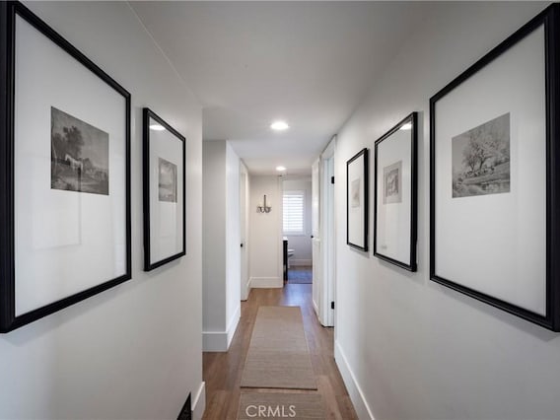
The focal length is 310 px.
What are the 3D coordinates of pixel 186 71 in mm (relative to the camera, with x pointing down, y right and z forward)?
(-782, -528, 1755)

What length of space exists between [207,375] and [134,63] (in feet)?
8.82

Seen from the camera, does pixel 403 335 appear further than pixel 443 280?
Yes

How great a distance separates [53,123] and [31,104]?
8 cm

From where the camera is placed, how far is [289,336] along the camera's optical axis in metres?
3.77

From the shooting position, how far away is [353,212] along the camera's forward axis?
2.49m

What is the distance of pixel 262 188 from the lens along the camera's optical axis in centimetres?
636

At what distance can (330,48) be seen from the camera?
1.51m

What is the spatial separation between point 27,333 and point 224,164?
2.86 m

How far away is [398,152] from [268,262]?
499 cm

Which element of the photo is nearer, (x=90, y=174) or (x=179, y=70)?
(x=90, y=174)

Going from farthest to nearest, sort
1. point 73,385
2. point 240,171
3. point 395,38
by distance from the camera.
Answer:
point 240,171, point 395,38, point 73,385

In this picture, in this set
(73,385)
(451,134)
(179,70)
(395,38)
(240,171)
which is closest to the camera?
(73,385)

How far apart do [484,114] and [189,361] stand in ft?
6.79

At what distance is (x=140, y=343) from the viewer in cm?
131

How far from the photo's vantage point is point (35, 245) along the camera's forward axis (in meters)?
0.71

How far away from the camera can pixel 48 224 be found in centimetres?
75

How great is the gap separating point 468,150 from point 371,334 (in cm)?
147

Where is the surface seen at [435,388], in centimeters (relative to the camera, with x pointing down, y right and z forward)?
(68, 59, 121)

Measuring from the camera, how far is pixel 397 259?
60.7 inches

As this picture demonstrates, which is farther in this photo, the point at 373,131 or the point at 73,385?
the point at 373,131

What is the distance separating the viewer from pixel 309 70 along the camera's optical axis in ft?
5.73

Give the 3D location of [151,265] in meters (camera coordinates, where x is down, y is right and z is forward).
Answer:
(0.24, -0.56, 1.35)
